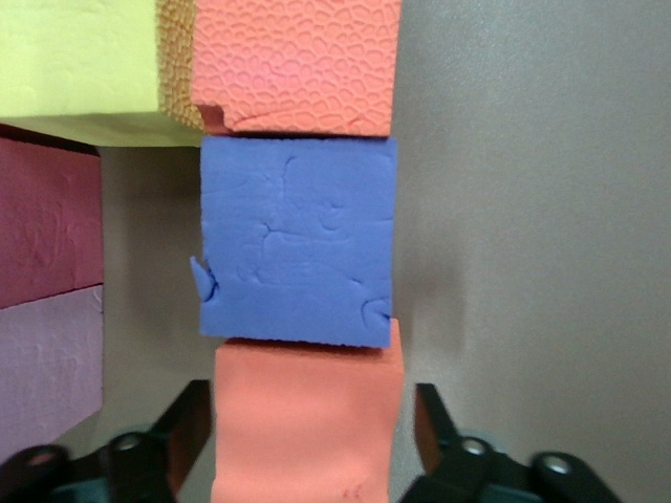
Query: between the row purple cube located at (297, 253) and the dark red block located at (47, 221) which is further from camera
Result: The dark red block is more distant.
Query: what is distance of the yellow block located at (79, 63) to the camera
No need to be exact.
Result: It's roughly 12 centimetres from the lens.
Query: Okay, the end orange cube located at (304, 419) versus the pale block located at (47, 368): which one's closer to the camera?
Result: It looks like the end orange cube is nearer.
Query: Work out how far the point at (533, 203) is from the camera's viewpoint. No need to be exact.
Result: That's 17 centimetres.
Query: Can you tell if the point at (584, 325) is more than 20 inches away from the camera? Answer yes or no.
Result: no
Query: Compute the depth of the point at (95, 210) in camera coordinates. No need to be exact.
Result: Maybe 18 centimetres.
